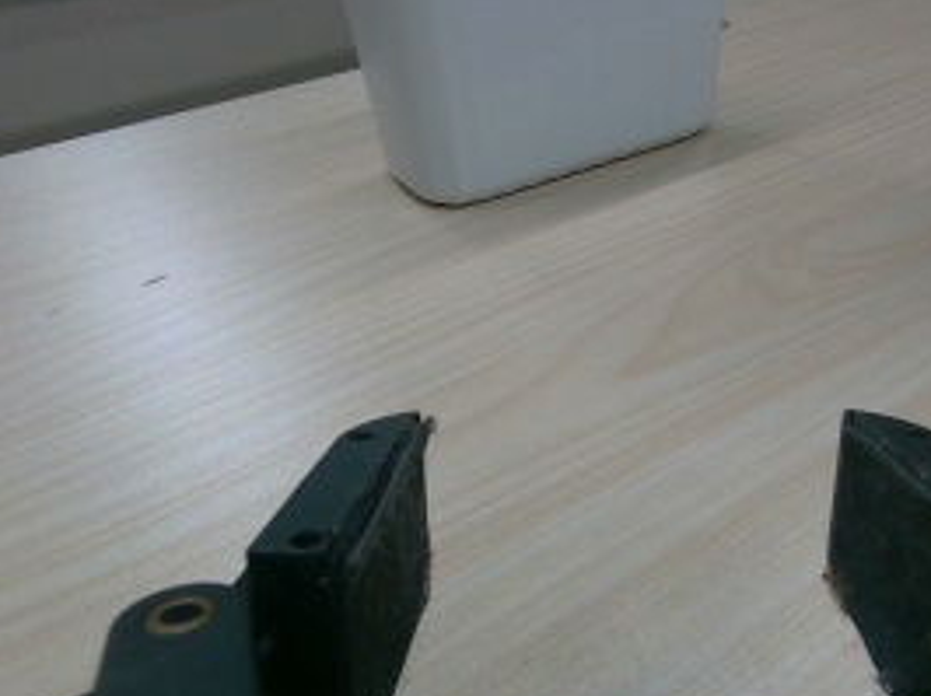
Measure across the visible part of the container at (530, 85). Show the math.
Physical size ≈ 14.4 cm
Edges: (369, 97), (715, 97)
Size in the image = 715 - 369 = 346 px
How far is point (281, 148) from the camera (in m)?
0.36
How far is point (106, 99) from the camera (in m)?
1.31
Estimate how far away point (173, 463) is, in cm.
19.0
